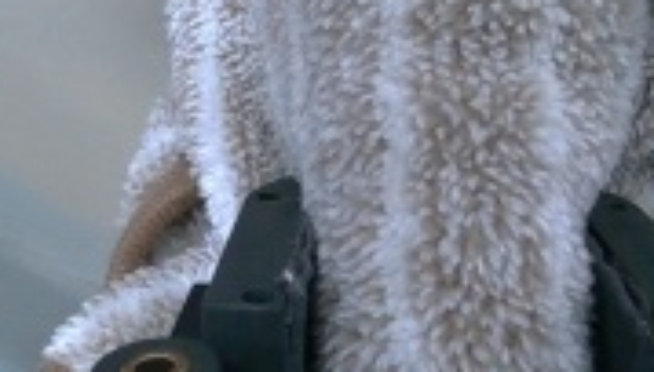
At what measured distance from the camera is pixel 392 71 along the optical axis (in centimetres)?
8.1

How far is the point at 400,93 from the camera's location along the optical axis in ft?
0.27

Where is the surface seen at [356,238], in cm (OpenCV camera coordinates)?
(0.3, 0.6, 8.2)

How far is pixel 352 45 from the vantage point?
8.4 cm

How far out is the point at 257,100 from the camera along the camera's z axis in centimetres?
10.6

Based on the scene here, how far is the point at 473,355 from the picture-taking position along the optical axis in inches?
2.92

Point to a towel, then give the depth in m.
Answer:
[509, 56], 0.080 m

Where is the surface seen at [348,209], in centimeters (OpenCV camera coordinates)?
(0.2, 0.3, 8.3)

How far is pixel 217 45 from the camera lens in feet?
0.37

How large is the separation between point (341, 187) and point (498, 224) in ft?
0.06

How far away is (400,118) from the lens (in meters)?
0.08

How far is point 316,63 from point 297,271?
2.3 cm

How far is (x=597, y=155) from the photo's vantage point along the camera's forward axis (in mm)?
83
